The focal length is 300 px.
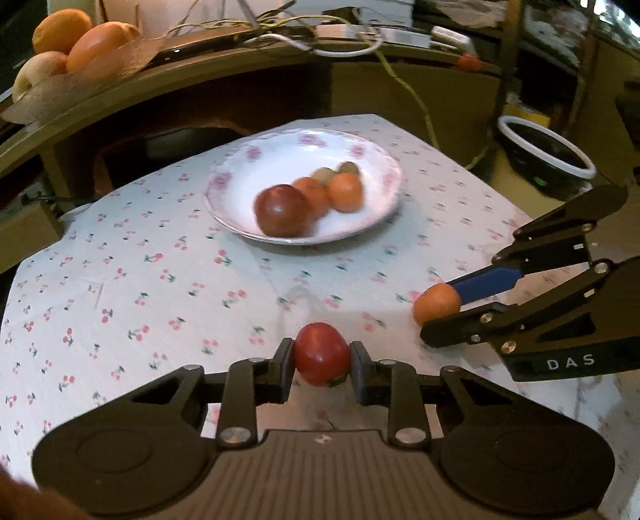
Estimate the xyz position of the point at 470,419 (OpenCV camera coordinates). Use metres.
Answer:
(0.036, 0.035, 0.060)

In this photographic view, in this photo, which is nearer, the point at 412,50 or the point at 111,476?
the point at 111,476

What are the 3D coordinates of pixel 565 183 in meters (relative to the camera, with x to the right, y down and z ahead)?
(0.483, -0.187, 0.424)

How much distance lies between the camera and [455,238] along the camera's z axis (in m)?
0.246

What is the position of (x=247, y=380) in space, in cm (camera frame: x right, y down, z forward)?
(-2.4, 3.3, 8.8)

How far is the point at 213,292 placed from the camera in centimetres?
21.1

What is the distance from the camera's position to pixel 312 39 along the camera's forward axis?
0.313 metres

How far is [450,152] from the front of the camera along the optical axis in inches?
21.26

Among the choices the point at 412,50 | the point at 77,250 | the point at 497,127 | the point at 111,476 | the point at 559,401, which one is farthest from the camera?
the point at 497,127

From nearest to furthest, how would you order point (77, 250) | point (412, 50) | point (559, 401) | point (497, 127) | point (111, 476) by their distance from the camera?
point (111, 476), point (559, 401), point (77, 250), point (412, 50), point (497, 127)

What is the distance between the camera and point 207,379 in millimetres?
91

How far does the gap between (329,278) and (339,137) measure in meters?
0.173

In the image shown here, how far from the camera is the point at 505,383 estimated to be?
0.531 ft

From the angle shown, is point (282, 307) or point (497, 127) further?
point (497, 127)

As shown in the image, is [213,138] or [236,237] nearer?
[236,237]

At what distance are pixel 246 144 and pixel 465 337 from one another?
275mm

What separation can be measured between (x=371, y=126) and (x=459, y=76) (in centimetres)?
25.9

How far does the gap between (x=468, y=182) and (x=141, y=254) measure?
350 mm

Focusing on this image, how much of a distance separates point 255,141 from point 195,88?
205mm

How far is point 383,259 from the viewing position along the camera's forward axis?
23.1 cm

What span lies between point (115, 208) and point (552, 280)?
0.464m

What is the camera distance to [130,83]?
0.717 feet

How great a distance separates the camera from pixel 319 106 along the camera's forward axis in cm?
41.2
